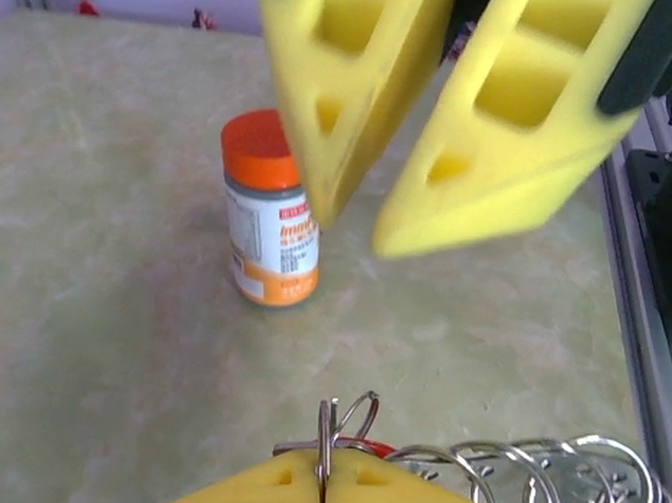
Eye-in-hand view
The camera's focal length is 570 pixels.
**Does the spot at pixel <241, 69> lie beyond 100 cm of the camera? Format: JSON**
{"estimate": false}

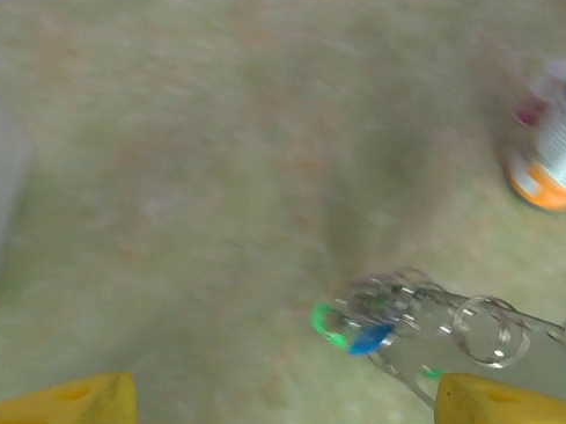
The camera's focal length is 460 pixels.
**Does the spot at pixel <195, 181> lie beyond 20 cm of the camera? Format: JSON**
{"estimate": true}

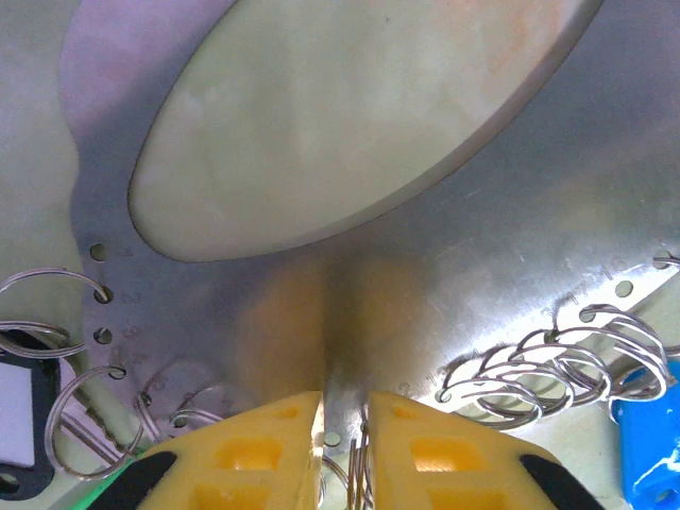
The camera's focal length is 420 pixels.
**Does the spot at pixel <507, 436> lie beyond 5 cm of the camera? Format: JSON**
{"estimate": true}

